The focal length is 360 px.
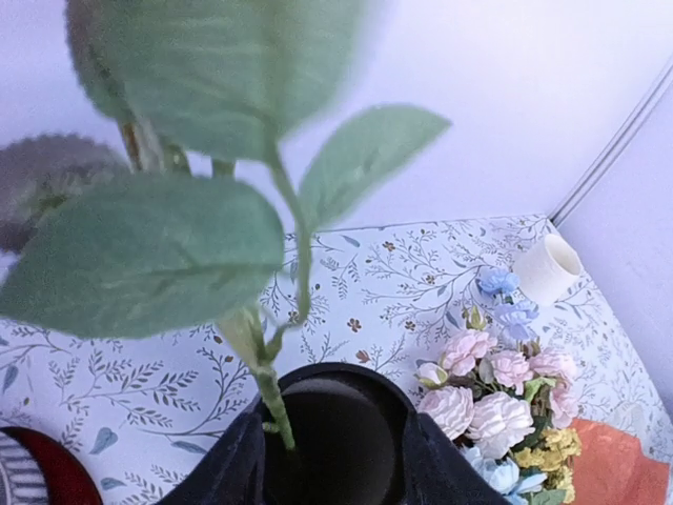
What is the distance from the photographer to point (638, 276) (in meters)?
0.594

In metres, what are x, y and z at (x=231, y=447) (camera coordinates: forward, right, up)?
(0.072, -0.023, -0.046)

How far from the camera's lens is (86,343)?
287 millimetres

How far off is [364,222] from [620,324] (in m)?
0.673

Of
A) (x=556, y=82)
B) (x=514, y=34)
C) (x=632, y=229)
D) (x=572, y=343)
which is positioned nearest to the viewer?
(x=514, y=34)

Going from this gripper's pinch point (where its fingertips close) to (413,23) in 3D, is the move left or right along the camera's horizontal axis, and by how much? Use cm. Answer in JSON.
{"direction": "right", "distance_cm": 7.5}

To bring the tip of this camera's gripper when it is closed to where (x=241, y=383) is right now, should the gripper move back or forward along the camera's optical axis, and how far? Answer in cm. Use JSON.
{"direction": "forward", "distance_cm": 22.7}

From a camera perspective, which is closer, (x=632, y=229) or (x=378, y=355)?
(x=378, y=355)

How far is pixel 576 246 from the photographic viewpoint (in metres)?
0.739

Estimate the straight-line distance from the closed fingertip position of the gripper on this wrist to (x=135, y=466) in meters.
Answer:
0.260

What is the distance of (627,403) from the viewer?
17.75 inches

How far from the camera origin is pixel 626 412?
1.428 feet

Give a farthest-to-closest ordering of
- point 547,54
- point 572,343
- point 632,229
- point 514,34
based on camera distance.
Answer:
1. point 632,229
2. point 572,343
3. point 547,54
4. point 514,34

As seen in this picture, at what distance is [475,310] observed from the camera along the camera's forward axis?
0.426 metres

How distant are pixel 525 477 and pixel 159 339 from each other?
0.384 m

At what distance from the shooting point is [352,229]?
502mm

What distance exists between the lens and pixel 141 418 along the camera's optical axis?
26.5 centimetres

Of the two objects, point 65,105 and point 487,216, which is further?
point 487,216

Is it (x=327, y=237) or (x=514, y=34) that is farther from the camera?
(x=327, y=237)

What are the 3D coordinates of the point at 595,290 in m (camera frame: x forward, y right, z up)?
(0.630, 0.569, -0.093)

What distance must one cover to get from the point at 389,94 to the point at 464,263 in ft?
0.998

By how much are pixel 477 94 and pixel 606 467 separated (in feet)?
1.742

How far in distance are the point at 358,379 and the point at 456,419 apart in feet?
0.732

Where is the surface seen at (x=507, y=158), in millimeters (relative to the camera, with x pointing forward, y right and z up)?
(512, 277, 142)

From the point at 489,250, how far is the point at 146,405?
0.551 metres

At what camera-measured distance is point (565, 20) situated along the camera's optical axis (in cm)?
32.0

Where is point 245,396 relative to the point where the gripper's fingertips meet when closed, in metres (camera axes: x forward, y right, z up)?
(0.220, -0.083, -0.088)
